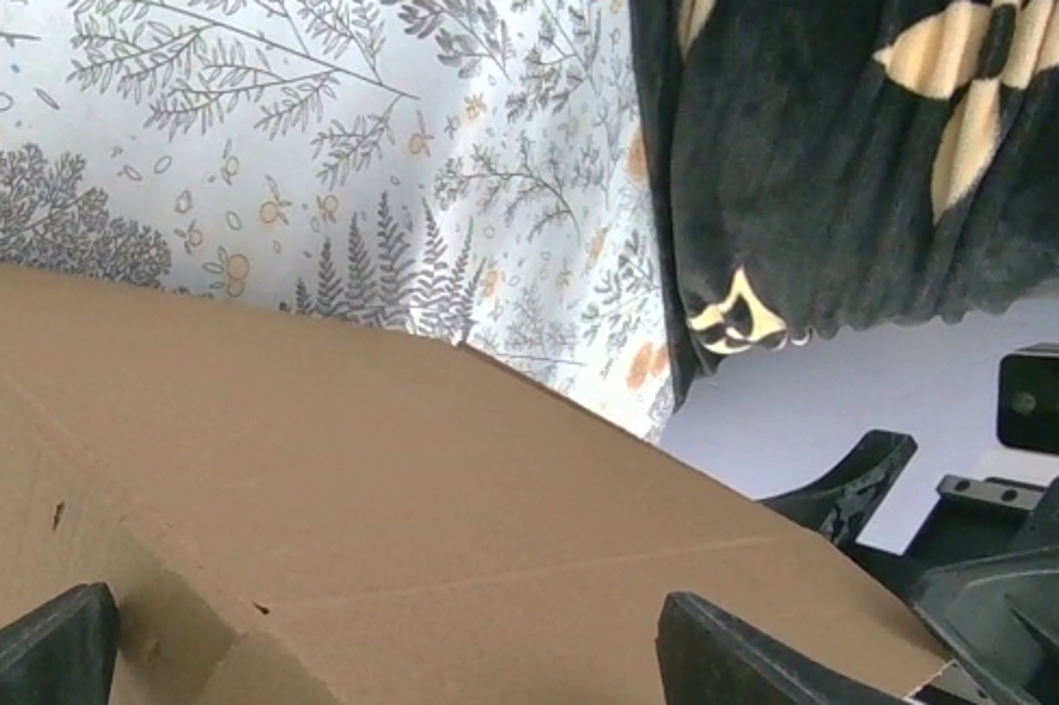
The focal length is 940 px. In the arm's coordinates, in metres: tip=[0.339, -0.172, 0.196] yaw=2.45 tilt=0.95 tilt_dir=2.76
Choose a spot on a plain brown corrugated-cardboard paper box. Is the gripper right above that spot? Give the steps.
Plain brown corrugated-cardboard paper box: at (391, 545)
Spot straight below the gripper: (377, 590)
Gap right in the picture ≈ 0.020 m
Gap up in the picture ≈ -0.010 m (as if seen from straight overhead; perspective puts the point's pixel above the landing spot)
Picture right, in the arm's axes = (cos(yaw), sin(yaw)) = (cos(2.45), sin(2.45)) = (-0.770, 0.638)
Picture up, in the arm's axes = (-sin(yaw), cos(yaw)) = (-0.638, -0.770)
Move = gap right * picture right + gap up * picture up = 0.020 * (-0.770, 0.638) + (-0.010) * (-0.638, -0.770) = (-0.009, 0.020) m
Target = tip + move = (0.339, -0.172) + (-0.009, 0.020) = (0.330, -0.152) m
Length of the move = sqrt((-0.009)^2 + 0.020^2) = 0.022 m
Lined up (within 0.02 m)? 0.022 >= 0.02, so no
